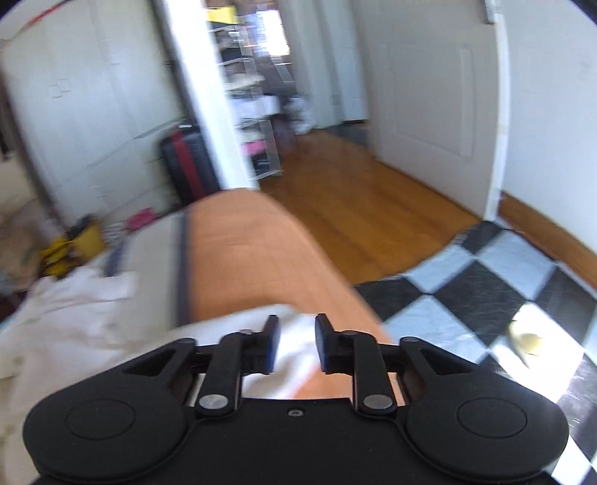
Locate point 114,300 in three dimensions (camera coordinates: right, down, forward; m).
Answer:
(-0.261, 0.060, 0.342)

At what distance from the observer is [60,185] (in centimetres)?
126.6

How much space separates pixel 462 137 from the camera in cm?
94.5

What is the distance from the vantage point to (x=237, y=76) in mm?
1153

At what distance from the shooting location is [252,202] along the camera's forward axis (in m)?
0.487

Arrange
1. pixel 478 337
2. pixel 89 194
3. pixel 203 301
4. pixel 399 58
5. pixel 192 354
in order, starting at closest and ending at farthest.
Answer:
pixel 192 354 → pixel 203 301 → pixel 478 337 → pixel 399 58 → pixel 89 194

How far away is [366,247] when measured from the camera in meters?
1.008

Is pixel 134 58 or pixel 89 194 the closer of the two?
pixel 134 58

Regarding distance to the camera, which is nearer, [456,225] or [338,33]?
[456,225]

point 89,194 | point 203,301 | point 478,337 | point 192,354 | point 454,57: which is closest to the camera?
point 192,354

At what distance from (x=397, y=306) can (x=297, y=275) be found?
547 millimetres

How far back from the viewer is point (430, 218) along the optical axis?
1.061 meters

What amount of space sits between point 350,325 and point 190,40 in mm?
1273

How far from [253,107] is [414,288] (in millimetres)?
1193

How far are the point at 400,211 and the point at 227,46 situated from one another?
1.148 metres

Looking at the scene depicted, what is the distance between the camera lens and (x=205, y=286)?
32.7 centimetres

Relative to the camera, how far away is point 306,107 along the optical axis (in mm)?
2247

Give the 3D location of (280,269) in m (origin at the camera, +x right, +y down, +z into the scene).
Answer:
(-0.018, 0.012, 0.343)

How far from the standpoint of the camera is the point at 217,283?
1.079 feet

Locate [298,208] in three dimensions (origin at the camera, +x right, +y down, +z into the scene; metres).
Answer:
(0.018, -0.243, 1.323)

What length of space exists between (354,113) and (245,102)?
138.8cm

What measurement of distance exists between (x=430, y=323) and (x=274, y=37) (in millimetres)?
2617

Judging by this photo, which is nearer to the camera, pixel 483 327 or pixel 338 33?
pixel 483 327
